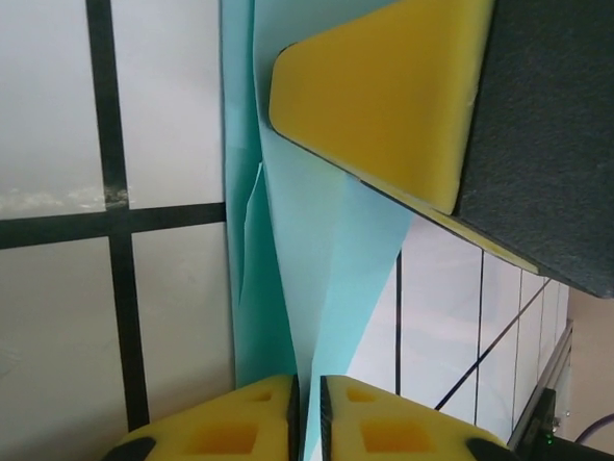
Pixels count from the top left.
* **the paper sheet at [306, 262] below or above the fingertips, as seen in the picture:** above
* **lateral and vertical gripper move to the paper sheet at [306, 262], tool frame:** 0.001 m to the left / 0.024 m up
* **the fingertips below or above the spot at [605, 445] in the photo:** above
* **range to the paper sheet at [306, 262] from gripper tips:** 0.030 m
